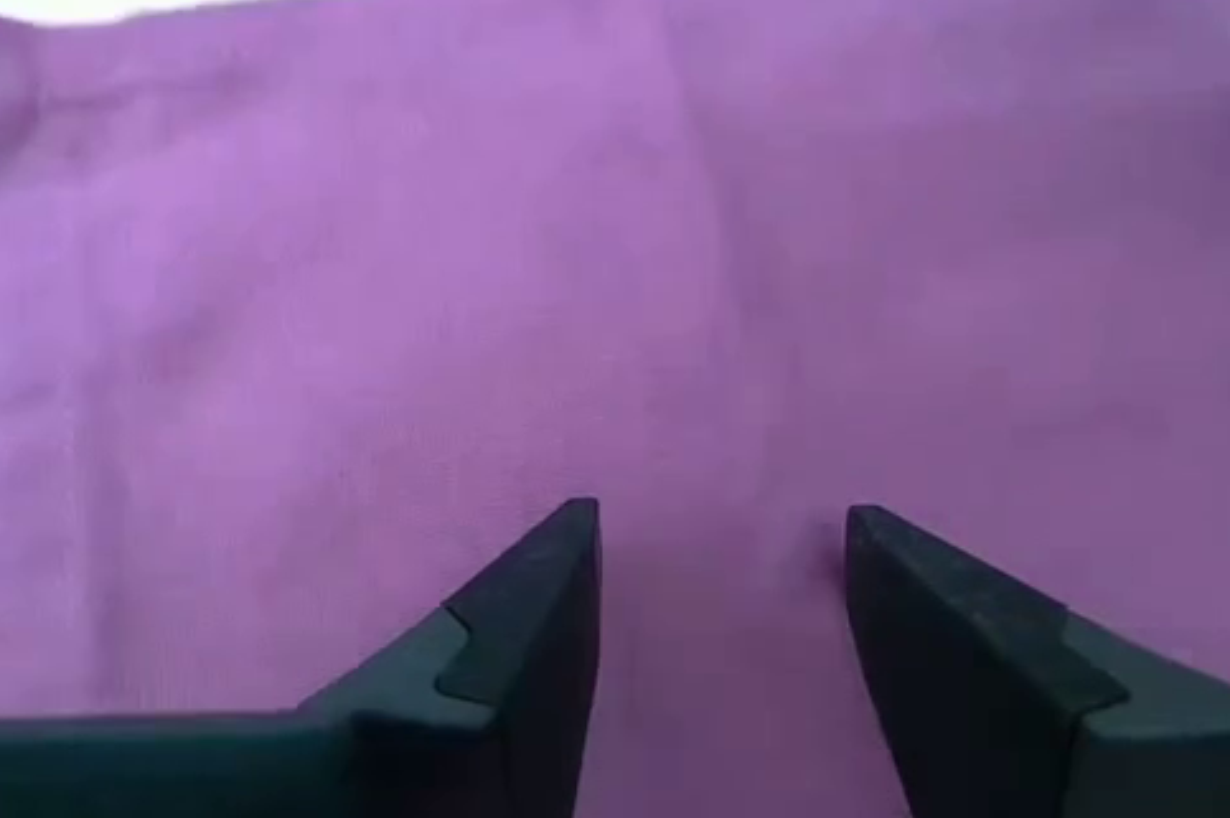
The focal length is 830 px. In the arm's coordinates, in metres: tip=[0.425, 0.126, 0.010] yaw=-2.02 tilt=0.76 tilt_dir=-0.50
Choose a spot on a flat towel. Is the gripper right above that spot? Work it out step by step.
Flat towel: pixel (717, 486)
Spot straight below the gripper: (716, 550)
Gap right in the picture ≈ 0.001 m
Gap up in the picture ≈ 0.009 m
Picture right, in the arm's axes = (cos(yaw), sin(yaw)) = (cos(-2.02), sin(-2.02)) = (-0.434, -0.901)
Picture up, in the arm's axes = (-sin(yaw), cos(yaw)) = (0.901, -0.434)
Move = gap right × picture right + gap up × picture up = 0.001 × (-0.434, -0.901) + 0.009 × (0.901, -0.434) = (0.008, -0.005) m
Target = tip + move = (0.425, 0.126) + (0.008, -0.005) = (0.433, 0.121) m
Distance to move = √(0.008² + (-0.005)²) = 0.009 m
Lined up (within 0.02 m)? 0.009 < 0.02, so yes
